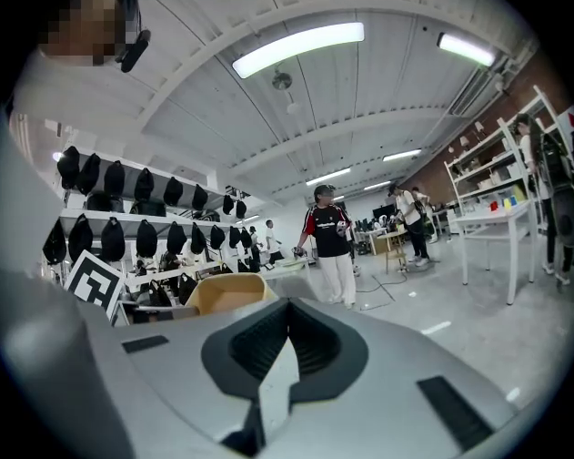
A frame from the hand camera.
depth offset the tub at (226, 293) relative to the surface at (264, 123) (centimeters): -155
